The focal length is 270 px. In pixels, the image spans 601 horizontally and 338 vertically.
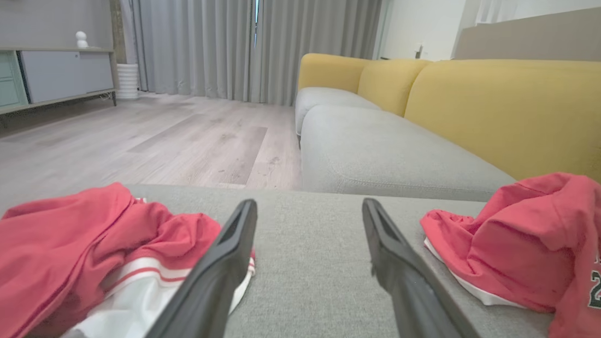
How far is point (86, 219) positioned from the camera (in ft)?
0.639

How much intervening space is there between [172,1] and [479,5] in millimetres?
3153

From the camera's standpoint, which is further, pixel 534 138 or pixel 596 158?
pixel 534 138

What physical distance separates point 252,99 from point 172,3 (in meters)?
1.369

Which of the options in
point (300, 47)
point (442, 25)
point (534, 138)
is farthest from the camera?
point (300, 47)

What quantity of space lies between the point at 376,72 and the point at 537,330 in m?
2.223

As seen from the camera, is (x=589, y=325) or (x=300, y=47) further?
(x=300, y=47)

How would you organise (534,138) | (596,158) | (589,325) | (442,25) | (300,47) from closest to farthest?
(589,325) → (596,158) → (534,138) → (442,25) → (300,47)

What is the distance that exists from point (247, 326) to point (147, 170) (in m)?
1.342

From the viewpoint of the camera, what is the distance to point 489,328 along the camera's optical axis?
20.3cm

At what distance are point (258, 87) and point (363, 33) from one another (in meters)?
1.463

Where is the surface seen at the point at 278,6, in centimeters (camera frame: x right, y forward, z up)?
(-25.0, 325.0, 190.7)

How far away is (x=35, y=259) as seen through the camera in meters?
0.155

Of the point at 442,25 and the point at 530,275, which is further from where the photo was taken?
the point at 442,25

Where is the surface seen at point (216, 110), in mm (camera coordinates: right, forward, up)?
(-866, 2823, 604)

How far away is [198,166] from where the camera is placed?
1.413m

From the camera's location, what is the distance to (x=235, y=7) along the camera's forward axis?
10.624 ft

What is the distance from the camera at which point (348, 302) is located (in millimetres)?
220

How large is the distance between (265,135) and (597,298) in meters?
2.040

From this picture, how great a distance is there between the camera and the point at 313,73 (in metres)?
2.727

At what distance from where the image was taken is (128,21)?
317.6 cm

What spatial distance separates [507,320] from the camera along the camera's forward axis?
213 millimetres

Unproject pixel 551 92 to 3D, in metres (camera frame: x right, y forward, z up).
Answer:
(0.692, 0.707, 0.214)
